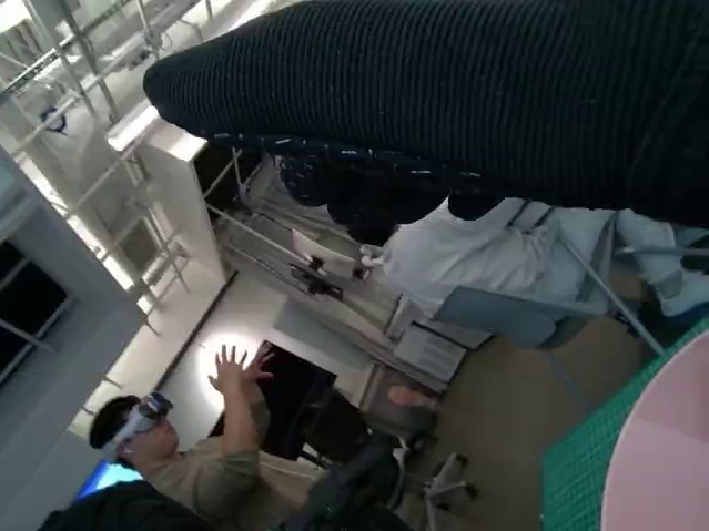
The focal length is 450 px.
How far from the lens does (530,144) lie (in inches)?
2.76

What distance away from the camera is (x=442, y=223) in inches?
41.84

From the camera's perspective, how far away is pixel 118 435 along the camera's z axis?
1144mm

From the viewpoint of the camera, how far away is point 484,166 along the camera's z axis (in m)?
0.074

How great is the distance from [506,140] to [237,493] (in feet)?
3.773

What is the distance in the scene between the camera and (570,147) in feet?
0.222

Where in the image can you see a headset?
(153,407)

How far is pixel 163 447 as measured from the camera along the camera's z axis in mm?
1171

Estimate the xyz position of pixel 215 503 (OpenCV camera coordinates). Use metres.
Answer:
(-0.318, 0.548, 1.020)

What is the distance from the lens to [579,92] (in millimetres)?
64

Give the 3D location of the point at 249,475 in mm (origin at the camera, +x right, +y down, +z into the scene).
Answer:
(-247, 493, 1045)

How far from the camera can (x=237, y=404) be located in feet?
3.640
